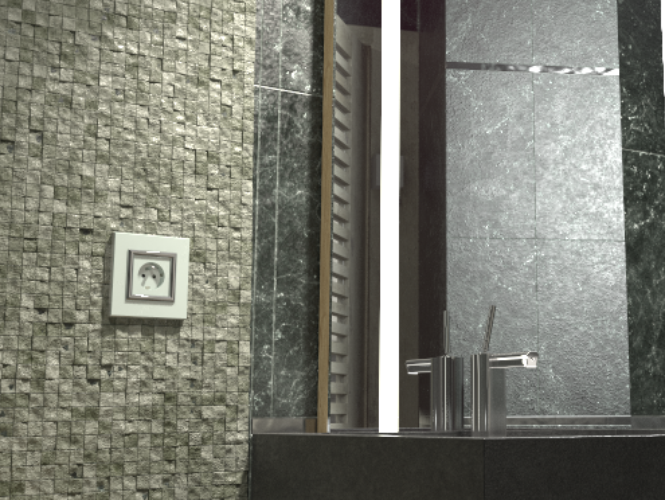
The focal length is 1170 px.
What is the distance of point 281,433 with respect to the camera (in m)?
1.90

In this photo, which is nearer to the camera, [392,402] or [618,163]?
[392,402]

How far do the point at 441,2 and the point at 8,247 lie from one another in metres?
0.91

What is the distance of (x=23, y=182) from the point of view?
179 centimetres

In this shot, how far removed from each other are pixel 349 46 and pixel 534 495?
0.93 meters

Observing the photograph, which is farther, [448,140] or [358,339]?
[448,140]

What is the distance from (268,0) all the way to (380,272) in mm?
509

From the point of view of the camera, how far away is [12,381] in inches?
69.1

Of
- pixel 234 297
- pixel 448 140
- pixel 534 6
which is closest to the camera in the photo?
pixel 234 297

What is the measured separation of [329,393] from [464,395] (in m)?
0.27

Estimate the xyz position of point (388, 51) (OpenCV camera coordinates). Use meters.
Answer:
(0.10, -0.36, 2.09)

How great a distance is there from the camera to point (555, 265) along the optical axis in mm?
2232

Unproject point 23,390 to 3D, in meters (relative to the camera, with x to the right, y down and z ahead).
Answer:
(-0.44, 0.20, 1.76)

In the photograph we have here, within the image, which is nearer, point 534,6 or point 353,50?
point 353,50

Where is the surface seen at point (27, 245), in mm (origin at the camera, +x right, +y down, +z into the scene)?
(-445, -9, 1783)

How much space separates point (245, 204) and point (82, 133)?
29cm

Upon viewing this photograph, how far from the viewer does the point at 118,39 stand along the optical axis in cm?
189

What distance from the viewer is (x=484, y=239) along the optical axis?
215cm

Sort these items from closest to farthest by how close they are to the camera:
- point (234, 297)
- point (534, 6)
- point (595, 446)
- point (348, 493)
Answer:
point (595, 446) → point (348, 493) → point (234, 297) → point (534, 6)

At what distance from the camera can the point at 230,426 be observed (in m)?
1.91

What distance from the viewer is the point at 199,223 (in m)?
1.92

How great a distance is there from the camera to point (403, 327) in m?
2.04

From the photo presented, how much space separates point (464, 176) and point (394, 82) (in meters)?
0.22
